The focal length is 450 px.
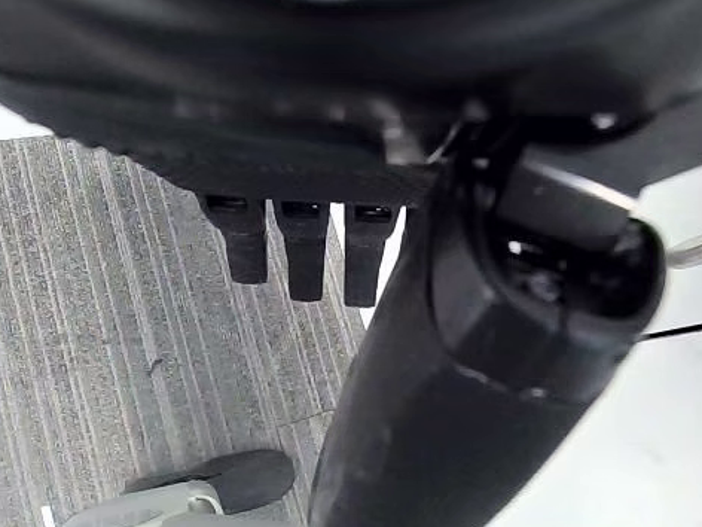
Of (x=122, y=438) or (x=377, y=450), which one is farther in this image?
(x=122, y=438)

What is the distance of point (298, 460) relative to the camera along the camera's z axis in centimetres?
57.6

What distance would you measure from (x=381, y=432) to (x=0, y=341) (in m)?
0.657

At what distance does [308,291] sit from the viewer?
16.8cm

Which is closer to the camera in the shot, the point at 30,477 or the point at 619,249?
the point at 619,249

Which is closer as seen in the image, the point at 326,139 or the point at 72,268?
the point at 326,139

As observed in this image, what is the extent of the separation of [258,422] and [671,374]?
1.631 feet

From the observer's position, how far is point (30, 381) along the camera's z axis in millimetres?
552

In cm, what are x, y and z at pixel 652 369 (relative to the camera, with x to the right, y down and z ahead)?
(13.5, 4.8, 19.4)

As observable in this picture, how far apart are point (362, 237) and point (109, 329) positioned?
554 millimetres

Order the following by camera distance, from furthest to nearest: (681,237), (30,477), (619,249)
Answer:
(30,477)
(681,237)
(619,249)

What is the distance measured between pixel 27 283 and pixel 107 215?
12.5cm

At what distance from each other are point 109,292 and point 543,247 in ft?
2.061

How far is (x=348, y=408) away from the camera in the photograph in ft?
0.215

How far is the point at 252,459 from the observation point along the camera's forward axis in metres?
0.546

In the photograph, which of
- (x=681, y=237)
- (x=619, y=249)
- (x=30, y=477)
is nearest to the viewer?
(x=619, y=249)

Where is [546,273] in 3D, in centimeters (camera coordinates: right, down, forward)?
(2.3, 0.1, 5.2)

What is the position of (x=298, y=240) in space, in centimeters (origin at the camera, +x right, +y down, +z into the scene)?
(-1.6, -0.7, 13.9)

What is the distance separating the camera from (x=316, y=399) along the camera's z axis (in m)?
0.598

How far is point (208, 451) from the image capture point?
0.561 m

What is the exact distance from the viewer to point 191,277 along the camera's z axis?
60.7cm

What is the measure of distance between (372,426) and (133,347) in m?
0.592

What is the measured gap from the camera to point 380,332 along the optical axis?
0.198 ft
